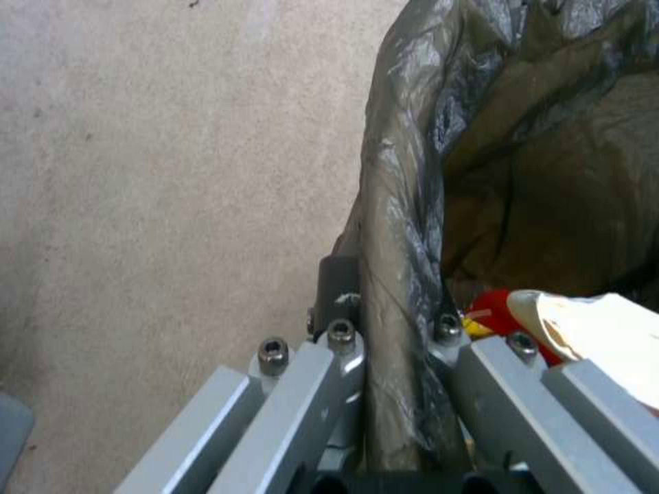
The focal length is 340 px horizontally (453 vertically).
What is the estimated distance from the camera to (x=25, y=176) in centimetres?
45.4

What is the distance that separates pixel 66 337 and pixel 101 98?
0.265 metres

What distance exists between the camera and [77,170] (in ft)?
1.533

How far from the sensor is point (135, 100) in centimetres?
50.0

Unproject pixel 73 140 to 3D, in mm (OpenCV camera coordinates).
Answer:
(-373, -122, 475)

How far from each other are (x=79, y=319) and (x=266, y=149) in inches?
11.83

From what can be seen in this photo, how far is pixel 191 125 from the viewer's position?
1.649 feet

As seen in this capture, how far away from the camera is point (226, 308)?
1.512 feet

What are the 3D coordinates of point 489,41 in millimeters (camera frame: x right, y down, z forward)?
(66, -67, 141)

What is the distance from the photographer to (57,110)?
0.482 meters

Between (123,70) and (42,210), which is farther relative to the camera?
(123,70)

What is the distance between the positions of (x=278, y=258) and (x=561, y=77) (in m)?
0.373

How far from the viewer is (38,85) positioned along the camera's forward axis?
0.486 m

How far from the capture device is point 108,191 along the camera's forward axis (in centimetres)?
46.8

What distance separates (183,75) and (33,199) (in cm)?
24.2

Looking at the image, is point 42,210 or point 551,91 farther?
point 42,210

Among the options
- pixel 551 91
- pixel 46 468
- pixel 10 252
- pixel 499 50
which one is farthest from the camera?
pixel 10 252

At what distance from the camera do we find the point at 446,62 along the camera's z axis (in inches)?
5.03

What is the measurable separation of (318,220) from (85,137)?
35.1 centimetres

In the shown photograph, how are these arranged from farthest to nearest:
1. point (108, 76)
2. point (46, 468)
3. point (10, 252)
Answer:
point (108, 76) → point (10, 252) → point (46, 468)

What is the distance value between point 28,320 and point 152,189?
7.50 inches

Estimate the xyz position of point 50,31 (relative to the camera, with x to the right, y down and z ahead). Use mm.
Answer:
(-435, -257, 508)
